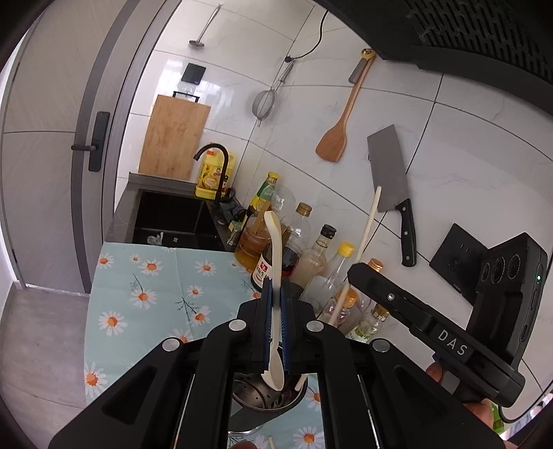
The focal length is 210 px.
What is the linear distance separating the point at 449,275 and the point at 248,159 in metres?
0.896

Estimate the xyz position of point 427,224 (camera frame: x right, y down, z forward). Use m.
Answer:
(0.273, -0.013, 0.321)

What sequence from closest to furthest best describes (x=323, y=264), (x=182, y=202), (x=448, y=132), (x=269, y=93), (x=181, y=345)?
(x=181, y=345), (x=448, y=132), (x=323, y=264), (x=269, y=93), (x=182, y=202)

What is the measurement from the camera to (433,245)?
30.8 cm

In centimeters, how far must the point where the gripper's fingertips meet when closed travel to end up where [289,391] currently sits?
18.1

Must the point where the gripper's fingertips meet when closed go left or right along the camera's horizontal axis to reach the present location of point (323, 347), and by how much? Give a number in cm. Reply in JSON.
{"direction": "right", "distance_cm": 1.7}

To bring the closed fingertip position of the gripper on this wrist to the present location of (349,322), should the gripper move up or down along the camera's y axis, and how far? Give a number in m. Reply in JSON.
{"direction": "down", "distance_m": 0.147}

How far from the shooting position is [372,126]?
1.399 feet

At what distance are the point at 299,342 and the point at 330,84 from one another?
0.708 metres

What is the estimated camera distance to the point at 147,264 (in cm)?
46.6

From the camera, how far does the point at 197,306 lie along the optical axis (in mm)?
431

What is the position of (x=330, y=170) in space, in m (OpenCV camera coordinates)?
(0.138, -0.161, 0.536)

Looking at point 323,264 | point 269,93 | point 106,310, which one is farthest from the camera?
point 269,93

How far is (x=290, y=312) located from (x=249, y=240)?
0.515 metres

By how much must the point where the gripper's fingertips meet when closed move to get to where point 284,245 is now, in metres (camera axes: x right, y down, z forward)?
(0.017, 0.001, 0.394)

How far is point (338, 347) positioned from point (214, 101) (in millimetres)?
998

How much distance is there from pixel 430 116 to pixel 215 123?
851 millimetres

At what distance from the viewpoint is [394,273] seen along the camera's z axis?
0.369 m

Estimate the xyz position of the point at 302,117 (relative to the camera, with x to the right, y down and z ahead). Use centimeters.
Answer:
(8.3, -38.3, 64.7)

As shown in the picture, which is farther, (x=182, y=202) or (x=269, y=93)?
(x=182, y=202)

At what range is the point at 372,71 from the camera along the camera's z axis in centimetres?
41.3

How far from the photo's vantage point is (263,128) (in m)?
0.867

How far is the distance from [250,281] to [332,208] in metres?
0.299

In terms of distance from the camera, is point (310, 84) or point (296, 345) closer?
point (296, 345)

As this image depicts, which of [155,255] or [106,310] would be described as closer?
[106,310]

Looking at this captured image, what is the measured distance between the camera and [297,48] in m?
0.712

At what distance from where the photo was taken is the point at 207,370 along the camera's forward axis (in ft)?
0.193
